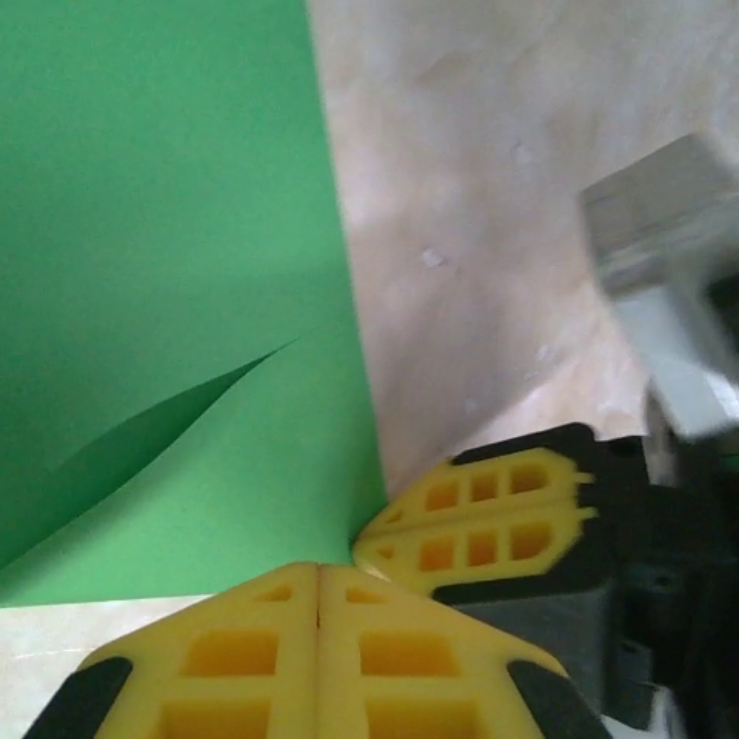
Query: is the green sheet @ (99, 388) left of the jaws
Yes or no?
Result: yes
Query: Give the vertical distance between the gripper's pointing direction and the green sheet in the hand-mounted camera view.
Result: 2.3 cm up
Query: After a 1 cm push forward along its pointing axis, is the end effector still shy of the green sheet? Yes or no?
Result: yes
